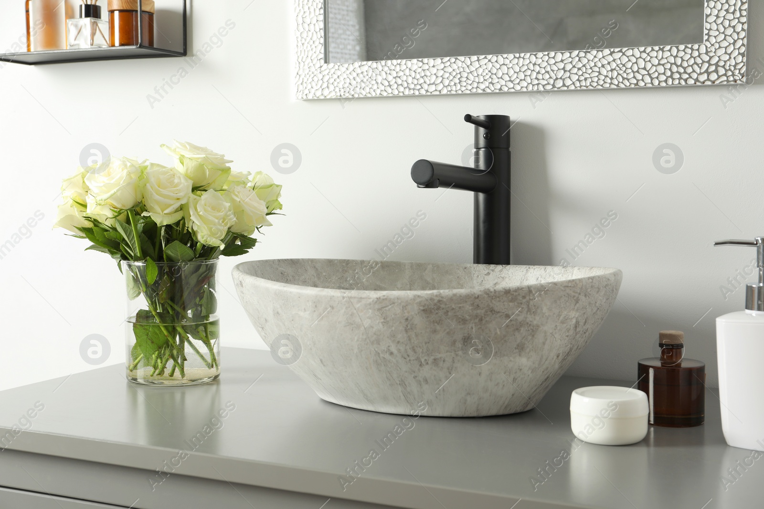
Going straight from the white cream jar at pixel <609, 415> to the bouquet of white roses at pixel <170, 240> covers 50.2 cm.
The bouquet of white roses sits 116.8 cm from the camera.
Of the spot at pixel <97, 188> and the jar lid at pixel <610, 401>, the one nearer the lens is the jar lid at pixel <610, 401>.
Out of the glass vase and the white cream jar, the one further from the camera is the glass vase.
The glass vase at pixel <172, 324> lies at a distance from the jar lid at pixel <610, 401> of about 48.3 cm.
